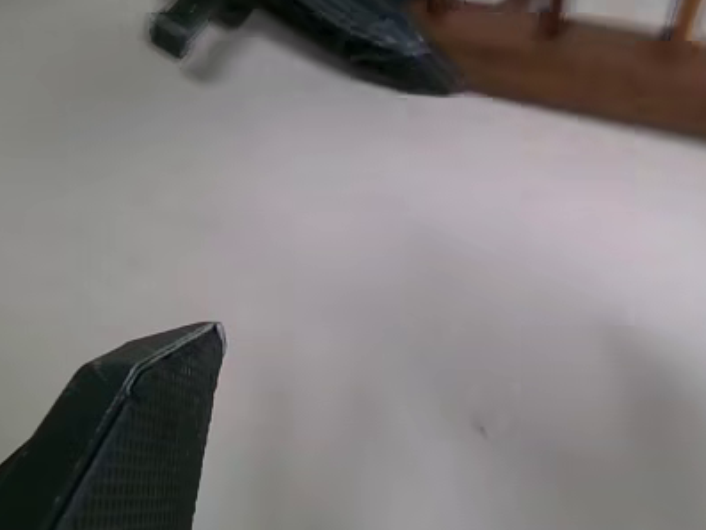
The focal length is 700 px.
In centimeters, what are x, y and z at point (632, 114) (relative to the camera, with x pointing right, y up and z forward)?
(8.3, 4.5, 20.6)

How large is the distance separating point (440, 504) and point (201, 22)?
158 millimetres

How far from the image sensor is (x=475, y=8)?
228 millimetres

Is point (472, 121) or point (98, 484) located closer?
point (98, 484)

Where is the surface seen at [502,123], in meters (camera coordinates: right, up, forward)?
(0.047, 0.044, 0.220)

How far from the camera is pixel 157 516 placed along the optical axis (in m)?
0.077

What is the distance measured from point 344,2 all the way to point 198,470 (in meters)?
0.164

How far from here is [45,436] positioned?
67mm

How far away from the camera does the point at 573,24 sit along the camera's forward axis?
21.5 centimetres

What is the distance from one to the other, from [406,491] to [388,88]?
0.450 feet

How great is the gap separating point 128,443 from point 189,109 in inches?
6.81

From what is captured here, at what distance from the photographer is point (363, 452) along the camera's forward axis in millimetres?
149

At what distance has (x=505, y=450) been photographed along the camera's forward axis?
0.148 meters

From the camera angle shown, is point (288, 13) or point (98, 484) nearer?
point (98, 484)

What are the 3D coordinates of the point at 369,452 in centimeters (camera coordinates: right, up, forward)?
(0.4, -4.0, 14.9)

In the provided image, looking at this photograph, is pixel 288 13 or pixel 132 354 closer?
pixel 132 354

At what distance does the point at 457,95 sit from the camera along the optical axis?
229mm

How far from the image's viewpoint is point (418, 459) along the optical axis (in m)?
0.148

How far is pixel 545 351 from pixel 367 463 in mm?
50

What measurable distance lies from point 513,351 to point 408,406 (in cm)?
2.9

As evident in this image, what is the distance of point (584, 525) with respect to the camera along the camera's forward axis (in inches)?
5.22
